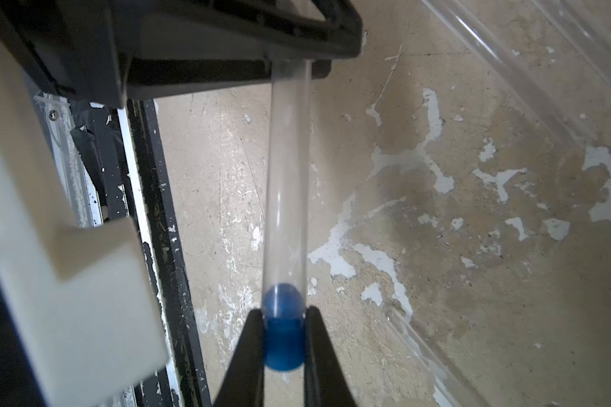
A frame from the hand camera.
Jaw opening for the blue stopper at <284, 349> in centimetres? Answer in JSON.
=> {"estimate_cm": 1.3}
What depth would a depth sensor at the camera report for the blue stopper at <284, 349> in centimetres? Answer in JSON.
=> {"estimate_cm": 8.1}
